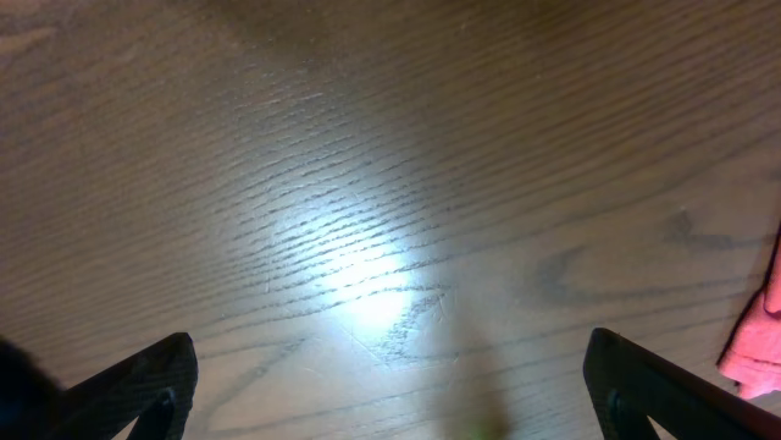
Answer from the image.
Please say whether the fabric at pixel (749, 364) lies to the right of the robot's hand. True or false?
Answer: True
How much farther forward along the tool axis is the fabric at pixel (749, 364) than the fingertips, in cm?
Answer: 11.3
